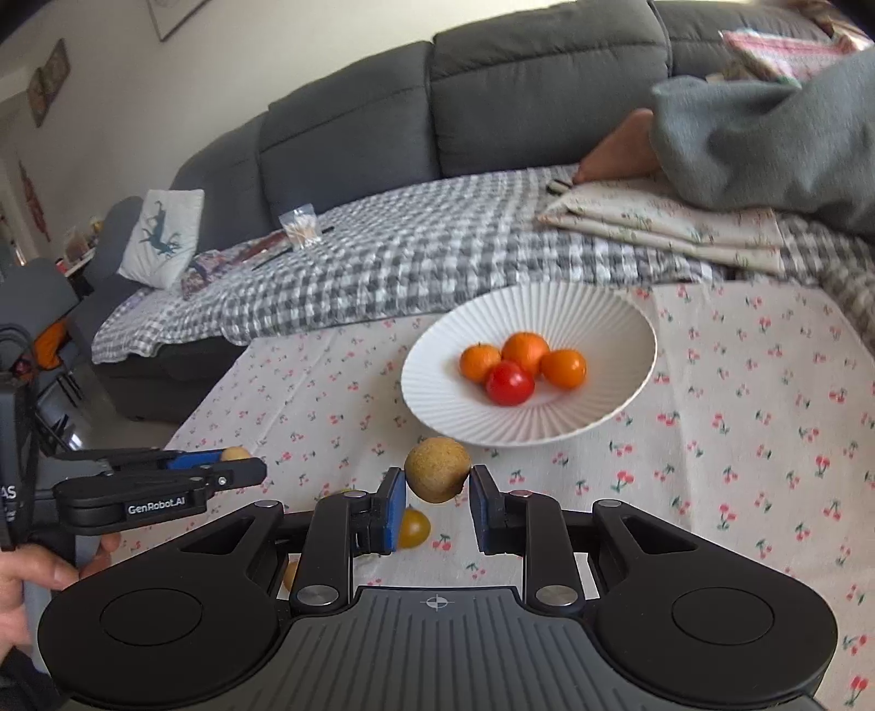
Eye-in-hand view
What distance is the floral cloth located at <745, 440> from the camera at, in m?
0.229 m.
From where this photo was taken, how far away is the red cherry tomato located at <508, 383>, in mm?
315 mm.
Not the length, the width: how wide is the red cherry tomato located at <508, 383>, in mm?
36 mm.
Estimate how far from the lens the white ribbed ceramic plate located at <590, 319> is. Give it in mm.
356 mm.
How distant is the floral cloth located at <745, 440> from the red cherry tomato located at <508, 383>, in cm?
19.0 cm.
